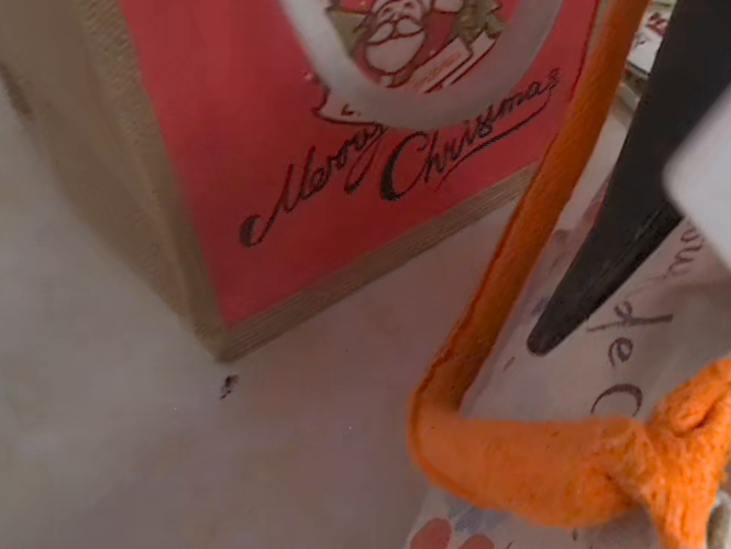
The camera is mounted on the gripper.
**the camera and the spot at (180, 341) more than 300 mm apart?**
Yes

**If I'm looking through this camera, how far away is the spot at (534, 118)? Answer in a sentence.**
The spot at (534, 118) sits 432 mm from the camera.

**What is the Euclidean distance between the spot at (228, 107) and the spot at (534, 118)? Answer in a sentence.**
Between the spot at (228, 107) and the spot at (534, 118), the distance is 185 mm.

**What's the depth of the spot at (302, 280) in this frame? Answer in a sentence.**
From the lens, the spot at (302, 280) is about 404 mm away.

**Which is nearer to the camera, would you say: the spot at (695, 468) or the spot at (224, 30)? Answer in a sentence.**
Depth-wise, of the spot at (695, 468) and the spot at (224, 30), the nearer is the spot at (695, 468).

**Depth to the spot at (228, 107), please. Answer in a sentence.**
Looking through the camera, the spot at (228, 107) is about 316 mm away.

